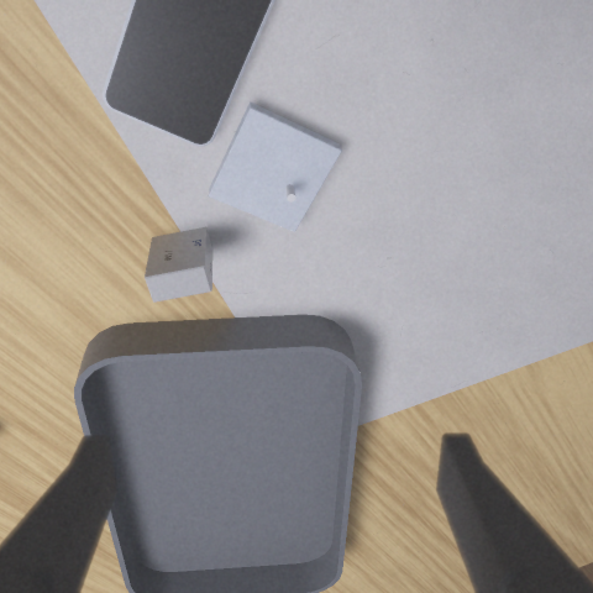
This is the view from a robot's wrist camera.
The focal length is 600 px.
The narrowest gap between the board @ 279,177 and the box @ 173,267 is 2.6 centimetres.
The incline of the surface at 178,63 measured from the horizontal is 0 deg.
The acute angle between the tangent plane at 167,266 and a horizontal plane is 90 deg.
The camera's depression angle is 54 deg.
